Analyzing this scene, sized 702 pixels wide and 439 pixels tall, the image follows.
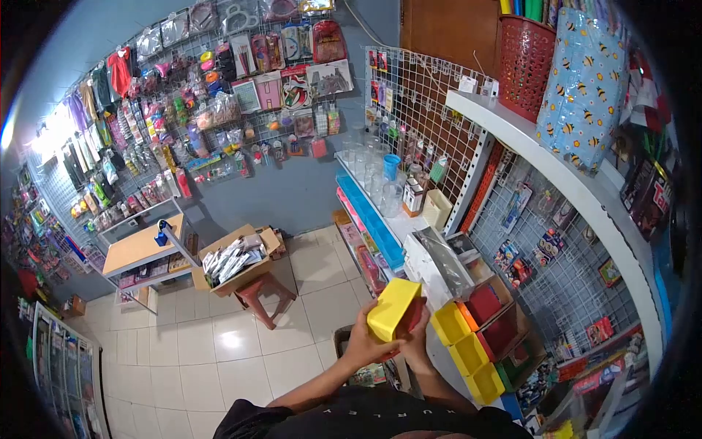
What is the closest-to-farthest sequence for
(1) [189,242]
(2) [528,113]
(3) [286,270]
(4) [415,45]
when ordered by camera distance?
(2) [528,113] → (4) [415,45] → (1) [189,242] → (3) [286,270]

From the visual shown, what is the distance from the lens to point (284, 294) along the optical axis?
5.325ft

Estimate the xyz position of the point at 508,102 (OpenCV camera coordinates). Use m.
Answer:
(0.445, -0.326, 0.421)

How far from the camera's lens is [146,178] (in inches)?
41.96

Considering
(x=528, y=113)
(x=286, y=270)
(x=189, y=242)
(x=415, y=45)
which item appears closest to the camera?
(x=528, y=113)

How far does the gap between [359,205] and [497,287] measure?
3.000 feet

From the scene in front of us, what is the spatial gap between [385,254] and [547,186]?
33.94 inches

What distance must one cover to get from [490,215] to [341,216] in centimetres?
122.1

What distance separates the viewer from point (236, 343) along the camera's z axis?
4.469ft

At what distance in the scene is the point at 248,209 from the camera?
5.326 feet

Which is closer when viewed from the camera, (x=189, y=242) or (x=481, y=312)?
(x=481, y=312)

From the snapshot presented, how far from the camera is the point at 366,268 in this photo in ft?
4.918

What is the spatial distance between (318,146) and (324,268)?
0.955 metres

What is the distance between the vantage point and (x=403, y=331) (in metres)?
0.474

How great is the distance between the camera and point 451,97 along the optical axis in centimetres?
44.9

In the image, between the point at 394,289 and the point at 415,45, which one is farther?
the point at 415,45

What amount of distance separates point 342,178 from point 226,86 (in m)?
0.995

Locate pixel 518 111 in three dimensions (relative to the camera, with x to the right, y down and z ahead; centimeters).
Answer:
(46.4, -29.7, 40.9)

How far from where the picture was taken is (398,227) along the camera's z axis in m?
0.994

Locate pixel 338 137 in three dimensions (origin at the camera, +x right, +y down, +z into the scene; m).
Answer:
(-0.036, -0.585, 1.462)

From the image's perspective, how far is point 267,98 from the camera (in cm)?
108.7

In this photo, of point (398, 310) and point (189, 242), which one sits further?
point (189, 242)

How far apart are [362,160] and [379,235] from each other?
1.407 feet
